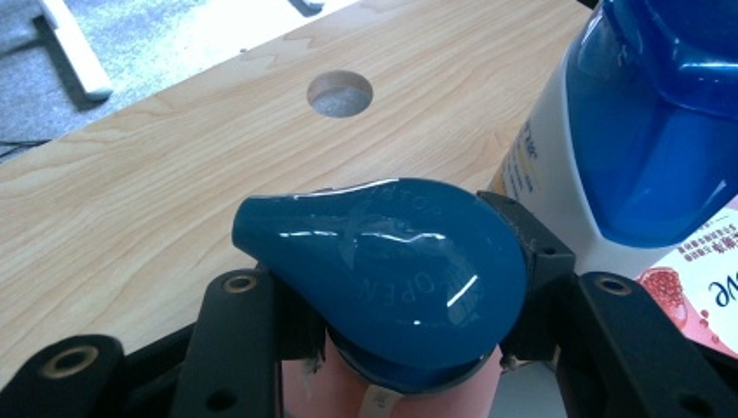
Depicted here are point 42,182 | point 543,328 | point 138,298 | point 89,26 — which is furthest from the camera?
point 89,26

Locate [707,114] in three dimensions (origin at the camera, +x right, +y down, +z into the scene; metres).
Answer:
(0.059, -0.017, 0.065)

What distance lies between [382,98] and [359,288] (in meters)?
0.24

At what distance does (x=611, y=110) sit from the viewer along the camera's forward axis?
0.248ft

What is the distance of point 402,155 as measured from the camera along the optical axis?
10.19 inches

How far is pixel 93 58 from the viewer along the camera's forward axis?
3.771 feet

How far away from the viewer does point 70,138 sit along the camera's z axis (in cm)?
26.0

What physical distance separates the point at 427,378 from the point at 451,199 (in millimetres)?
37

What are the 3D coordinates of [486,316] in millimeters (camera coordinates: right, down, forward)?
(21, 19, 68)

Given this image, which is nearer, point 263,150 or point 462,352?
point 462,352

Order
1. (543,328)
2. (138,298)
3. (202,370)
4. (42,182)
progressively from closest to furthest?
1. (202,370)
2. (543,328)
3. (138,298)
4. (42,182)

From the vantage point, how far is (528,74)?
0.995 feet

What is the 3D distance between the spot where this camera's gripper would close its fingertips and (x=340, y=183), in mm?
138

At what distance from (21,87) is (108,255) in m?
1.34

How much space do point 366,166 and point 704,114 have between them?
7.80 inches

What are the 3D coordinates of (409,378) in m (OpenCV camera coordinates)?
(0.008, 0.034, 0.076)

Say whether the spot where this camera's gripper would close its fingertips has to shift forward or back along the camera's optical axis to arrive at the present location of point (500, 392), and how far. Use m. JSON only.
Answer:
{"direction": "forward", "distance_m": 0.073}

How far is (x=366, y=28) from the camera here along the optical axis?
327 mm

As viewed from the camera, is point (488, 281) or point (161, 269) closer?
point (488, 281)

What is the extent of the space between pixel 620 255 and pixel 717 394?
4.0cm

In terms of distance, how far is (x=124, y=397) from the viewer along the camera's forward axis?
6.1 cm

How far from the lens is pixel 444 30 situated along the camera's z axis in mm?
328

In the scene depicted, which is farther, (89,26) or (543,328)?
(89,26)

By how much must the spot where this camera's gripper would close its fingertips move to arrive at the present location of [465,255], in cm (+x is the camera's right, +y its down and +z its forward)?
(0.8, 0.1, -4.4)

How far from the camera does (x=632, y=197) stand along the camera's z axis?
0.08 m

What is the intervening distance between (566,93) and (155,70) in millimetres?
1371

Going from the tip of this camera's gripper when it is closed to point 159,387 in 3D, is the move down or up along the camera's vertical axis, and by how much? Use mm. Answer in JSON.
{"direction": "down", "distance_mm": 23}
